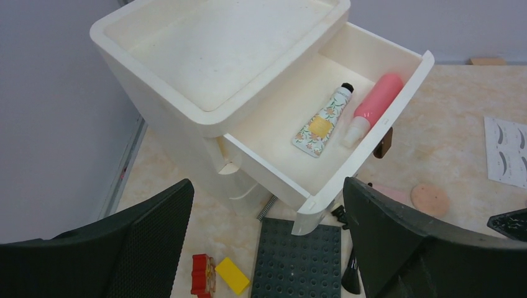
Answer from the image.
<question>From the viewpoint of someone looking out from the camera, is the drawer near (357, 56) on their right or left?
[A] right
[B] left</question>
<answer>[A] right</answer>
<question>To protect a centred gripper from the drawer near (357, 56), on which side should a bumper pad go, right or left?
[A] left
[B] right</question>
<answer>[B] right</answer>
